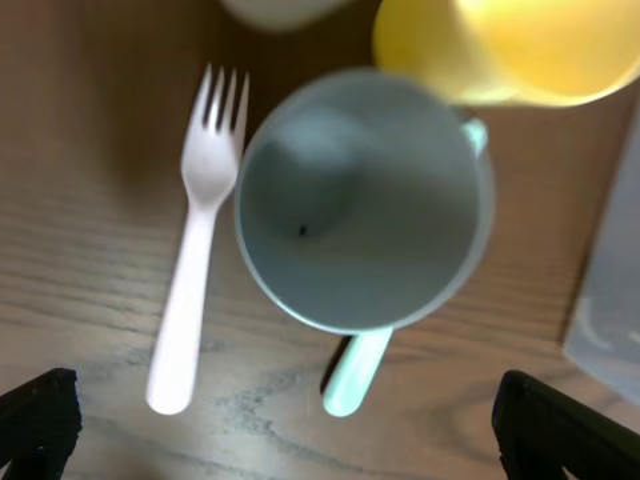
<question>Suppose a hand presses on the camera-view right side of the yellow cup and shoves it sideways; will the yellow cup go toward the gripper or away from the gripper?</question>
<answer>Toward the gripper.</answer>
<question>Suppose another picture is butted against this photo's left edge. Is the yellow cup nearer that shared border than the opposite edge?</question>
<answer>No.</answer>
